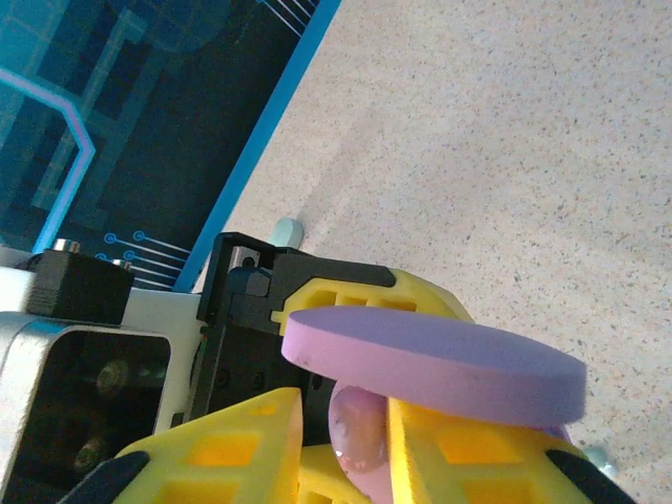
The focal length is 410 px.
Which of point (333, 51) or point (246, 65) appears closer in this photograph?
point (333, 51)

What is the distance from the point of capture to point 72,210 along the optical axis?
599 mm

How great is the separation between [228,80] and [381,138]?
31.0cm

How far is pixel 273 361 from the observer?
148 millimetres

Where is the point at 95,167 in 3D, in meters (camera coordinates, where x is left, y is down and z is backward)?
(0.354, -0.130, -0.596)

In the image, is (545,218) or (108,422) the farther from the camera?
(545,218)

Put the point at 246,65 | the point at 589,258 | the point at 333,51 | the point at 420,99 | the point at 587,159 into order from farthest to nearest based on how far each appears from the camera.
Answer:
the point at 246,65
the point at 333,51
the point at 420,99
the point at 587,159
the point at 589,258

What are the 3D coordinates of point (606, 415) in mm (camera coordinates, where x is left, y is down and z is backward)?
(-199, 117, -300)

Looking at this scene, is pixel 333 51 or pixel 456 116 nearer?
pixel 456 116

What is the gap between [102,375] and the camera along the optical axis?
92 mm

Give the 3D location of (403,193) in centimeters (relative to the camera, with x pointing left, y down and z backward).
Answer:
(-7.6, -7.2, -47.2)

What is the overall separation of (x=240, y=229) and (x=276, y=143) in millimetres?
149

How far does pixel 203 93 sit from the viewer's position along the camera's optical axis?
0.652 meters

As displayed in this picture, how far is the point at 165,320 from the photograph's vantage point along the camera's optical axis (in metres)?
0.132

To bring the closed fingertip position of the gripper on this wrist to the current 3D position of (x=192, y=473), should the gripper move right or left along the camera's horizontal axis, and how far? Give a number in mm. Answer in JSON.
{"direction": "left", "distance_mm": 22}

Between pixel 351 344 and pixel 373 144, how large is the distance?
47.9cm

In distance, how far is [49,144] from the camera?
551 millimetres

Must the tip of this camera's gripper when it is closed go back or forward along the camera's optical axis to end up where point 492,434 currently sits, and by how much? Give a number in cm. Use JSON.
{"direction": "back", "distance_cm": 2.4}

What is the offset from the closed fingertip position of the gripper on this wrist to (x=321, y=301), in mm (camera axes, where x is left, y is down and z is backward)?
(6, -21, -32)

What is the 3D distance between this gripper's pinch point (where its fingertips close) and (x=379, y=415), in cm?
0.9

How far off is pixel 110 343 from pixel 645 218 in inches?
14.71

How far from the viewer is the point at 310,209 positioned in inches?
22.15

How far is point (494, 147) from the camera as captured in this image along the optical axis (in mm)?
417

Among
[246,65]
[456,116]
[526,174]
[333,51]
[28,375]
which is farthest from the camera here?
[246,65]

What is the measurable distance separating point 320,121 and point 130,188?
31.5cm

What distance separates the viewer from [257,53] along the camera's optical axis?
681 mm

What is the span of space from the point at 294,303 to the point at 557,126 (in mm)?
364
